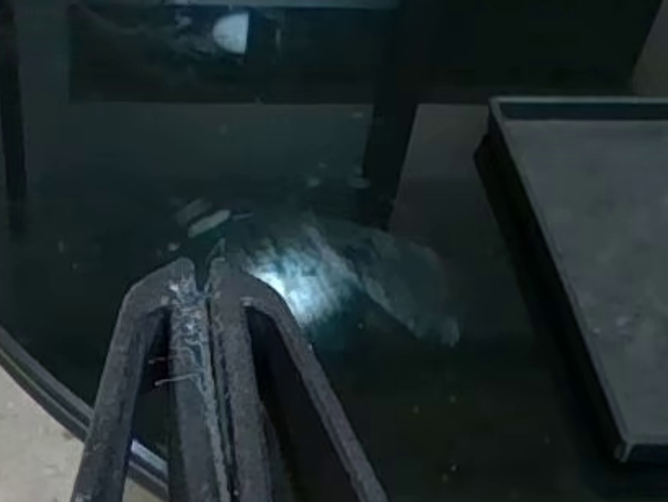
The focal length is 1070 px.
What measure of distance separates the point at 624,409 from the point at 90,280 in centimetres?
25.6

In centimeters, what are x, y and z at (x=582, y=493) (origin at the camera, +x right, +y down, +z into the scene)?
(10.2, 10.4, 47.5)

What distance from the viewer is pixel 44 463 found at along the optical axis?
95.9cm

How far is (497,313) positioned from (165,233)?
0.563 feet

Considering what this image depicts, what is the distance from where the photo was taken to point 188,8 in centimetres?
73.2

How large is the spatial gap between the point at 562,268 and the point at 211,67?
25.9cm

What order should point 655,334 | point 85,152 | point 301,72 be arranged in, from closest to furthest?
1. point 655,334
2. point 85,152
3. point 301,72

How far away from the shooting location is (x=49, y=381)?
18.65 inches

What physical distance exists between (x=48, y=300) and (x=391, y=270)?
0.175m

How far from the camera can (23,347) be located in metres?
0.488

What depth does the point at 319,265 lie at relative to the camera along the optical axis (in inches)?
22.01

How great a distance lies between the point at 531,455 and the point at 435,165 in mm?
205

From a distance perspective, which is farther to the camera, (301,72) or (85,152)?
(301,72)

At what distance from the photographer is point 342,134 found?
648 millimetres

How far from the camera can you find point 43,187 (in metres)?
0.580

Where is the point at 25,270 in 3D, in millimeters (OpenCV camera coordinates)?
(-157, 10, 528)

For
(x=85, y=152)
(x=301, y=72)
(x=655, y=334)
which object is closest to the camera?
(x=655, y=334)

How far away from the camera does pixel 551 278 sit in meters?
0.560

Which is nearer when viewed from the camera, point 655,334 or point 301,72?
point 655,334

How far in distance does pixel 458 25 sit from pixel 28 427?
54.0 centimetres

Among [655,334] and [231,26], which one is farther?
[231,26]

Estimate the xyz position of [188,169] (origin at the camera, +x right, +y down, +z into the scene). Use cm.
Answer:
(-8.4, -4.5, 60.7)

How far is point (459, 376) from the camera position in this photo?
0.515 metres
